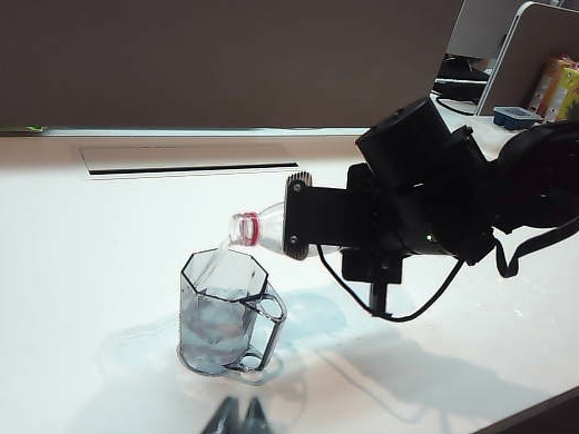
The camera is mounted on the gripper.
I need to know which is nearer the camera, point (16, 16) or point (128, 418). Point (128, 418) is closer to the camera.
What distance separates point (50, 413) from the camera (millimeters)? 435 mm from the camera.
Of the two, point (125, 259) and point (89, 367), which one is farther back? Probably point (125, 259).
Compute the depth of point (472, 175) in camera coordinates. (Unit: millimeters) Around 378 mm.
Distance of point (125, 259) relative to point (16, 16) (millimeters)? 407 mm or so.
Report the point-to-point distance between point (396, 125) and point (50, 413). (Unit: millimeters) About 374 mm apart.
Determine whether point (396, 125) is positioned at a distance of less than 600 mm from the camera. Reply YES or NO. YES
